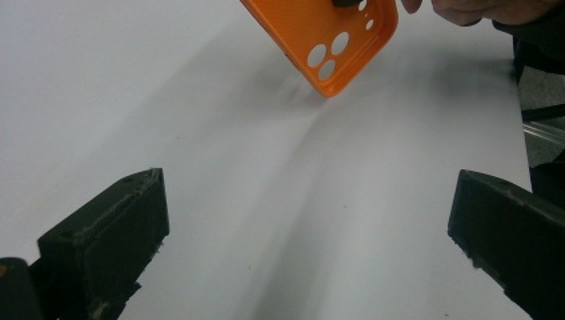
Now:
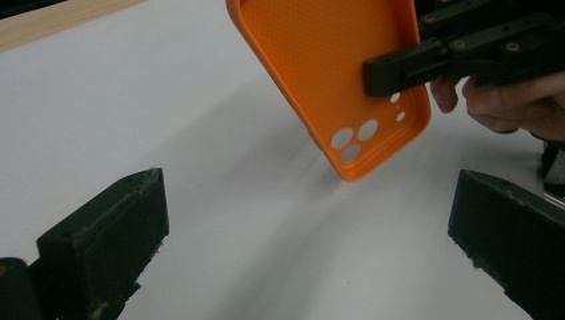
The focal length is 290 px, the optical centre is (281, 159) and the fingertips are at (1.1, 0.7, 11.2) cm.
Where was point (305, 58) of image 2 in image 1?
out of view
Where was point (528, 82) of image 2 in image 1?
out of view
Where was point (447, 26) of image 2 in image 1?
out of view
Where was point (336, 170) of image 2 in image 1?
[315, 88]
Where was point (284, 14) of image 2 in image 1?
out of view
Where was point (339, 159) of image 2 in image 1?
[316, 77]
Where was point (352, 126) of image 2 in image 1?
[325, 41]
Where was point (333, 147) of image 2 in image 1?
[310, 66]
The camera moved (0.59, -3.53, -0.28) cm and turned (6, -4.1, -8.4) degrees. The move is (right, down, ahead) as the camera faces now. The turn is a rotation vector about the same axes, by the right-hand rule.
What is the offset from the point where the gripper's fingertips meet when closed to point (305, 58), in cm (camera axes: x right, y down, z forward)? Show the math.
In image 1: out of view, so can't triangulate
Depth ≈ 13.7 cm
Right of the camera = (x - centre x) * depth / focal length = (305 - 281) * 13.7 / 290 = 1.1 cm
Down from the camera = (y - centre y) * depth / focal length = (58 - 159) * 13.7 / 290 = -4.8 cm
Offset = (right, down, depth) - fingertips = (1.1, -4.8, 13.7) - (1.1, 0.7, 11.2) = (0.0, -5.5, 2.5) cm
Would closing now pinch that exact spot? no
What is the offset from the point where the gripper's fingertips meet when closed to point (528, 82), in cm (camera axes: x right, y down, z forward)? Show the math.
In image 1: out of view, so can't triangulate
Depth ≈ 14.3 cm
Right of the camera ≈ 12.4 cm
Down from the camera ≈ -3.9 cm
Offset = (right, down, depth) - fingertips = (12.4, -3.9, 14.3) - (1.1, 0.7, 11.2) = (11.3, -4.6, 3.1) cm
Would closing now pinch that exact spot? no
